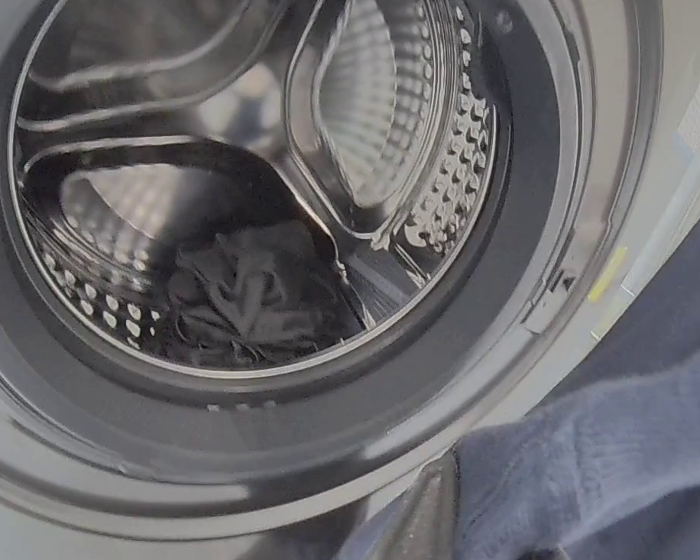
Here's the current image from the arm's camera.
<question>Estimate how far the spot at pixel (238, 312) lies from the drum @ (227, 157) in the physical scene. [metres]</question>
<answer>around 0.179 metres</answer>
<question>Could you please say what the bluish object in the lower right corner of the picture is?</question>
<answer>It is a piece of bluish fabric.</answer>
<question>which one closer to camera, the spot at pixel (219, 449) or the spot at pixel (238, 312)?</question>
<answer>the spot at pixel (219, 449)</answer>
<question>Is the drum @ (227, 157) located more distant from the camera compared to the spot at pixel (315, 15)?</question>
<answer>yes</answer>
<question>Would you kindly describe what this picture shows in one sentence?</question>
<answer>A dark crumpled piece of fabric lies at the bottom of an open front-loading washing machine's metal drum, with bluish fabric in the lower right foreground.</answer>
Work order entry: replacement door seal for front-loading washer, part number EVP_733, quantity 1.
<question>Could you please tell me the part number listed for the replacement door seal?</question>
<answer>The part number listed is EVP_733.</answer>
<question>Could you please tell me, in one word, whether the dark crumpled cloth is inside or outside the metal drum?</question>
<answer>Inside</answer>
